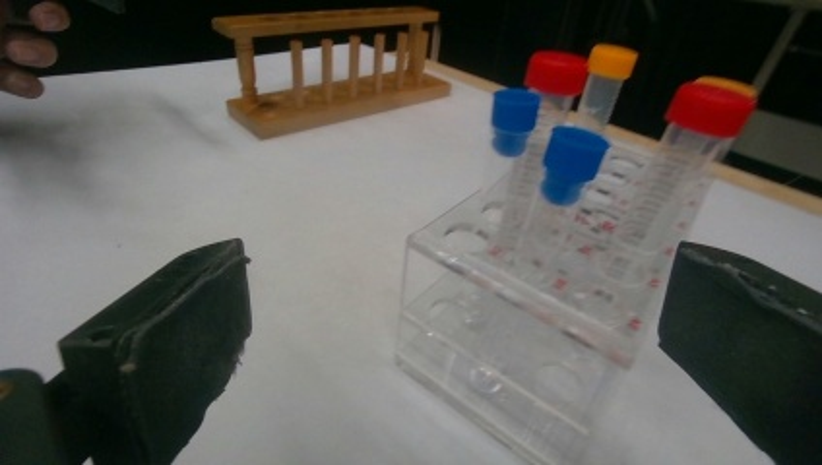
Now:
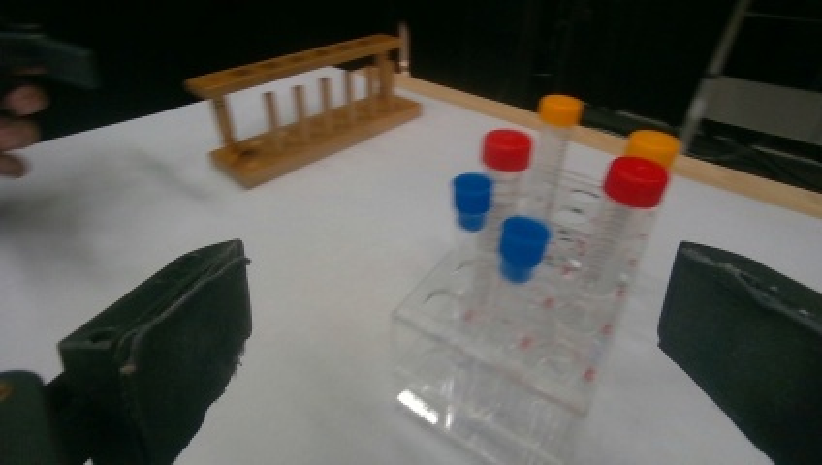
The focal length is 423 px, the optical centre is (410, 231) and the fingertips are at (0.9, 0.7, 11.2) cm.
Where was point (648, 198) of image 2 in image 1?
[728, 125]
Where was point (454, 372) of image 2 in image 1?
[470, 324]
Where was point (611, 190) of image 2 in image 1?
[680, 116]
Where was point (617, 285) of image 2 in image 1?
[670, 236]
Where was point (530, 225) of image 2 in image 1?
[585, 134]
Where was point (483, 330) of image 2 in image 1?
[511, 267]
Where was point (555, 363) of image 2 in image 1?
[594, 308]
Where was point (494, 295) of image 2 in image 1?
[525, 237]
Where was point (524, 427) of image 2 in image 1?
[545, 387]
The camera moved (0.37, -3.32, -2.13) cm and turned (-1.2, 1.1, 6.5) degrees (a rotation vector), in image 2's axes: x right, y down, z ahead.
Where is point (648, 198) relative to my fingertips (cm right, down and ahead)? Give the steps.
Match in image 1: (728, 125)
Lens distortion: small
Corrected for the turn = (728, 125) rotated by (1.2, -1.1, -6.5) degrees = (703, 82)
Shift in y = 82 − 198 = -116 px
Pixels from centre = 82 − 231 = -149 px
Depth = (focal length × move down − pixels from centre × move ahead) / shift = (423 × (-3.32) − (-149) × (-2.13)) / (-116) = (-1404.36 − 317.37) / (-116) = -1721.73 / (-116) = 14.8 cm
Right of the camera = (x − centre x) × depth / focal length = (648 − 410) × 14.8 / 423 = 8.3 cm
Down from the camera = (y − centre y) × depth / focal length = (198 − 231) × 14.8 / 423 = -1.2 cm
Offset = (right, down, depth) − fingertips = (8.3, -1.2, 14.8) − (0.9, 0.7, 11.2) = (7.4, -1.9, 3.6) cm
Would closing now pinch that exact spot? no
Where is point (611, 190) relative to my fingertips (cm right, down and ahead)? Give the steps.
Match in image 1: (680, 116)
Lens distortion: small
Corrected for the turn = (680, 116) rotated by (1.2, -1.1, -6.5) degrees = (655, 79)
Shift in y = 79 − 190 = -111 px
Pixels from centre = 79 − 231 = -152 px
Depth = (focal length × move down − pixels from centre × move ahead) / shift = (423 × (-3.32) − (-152) × (-2.13)) / (-111) = (-1404.36 − 323.76) / (-111) = -1728.12 / (-111) = 15.6 cm
Right of the camera = (x − centre x) × depth / focal length = (611 − 410) × 15.6 / 423 = 7.4 cm
Down from the camera = (y − centre y) × depth / focal length = (190 − 231) × 15.6 / 423 = -1.5 cm
Offset = (right, down, depth) − fingertips = (7.4, -1.5, 15.6) − (0.9, 0.7, 11.2) = (6.5, -2.2, 4.4) cm
Would closing now pinch that exact spot? no
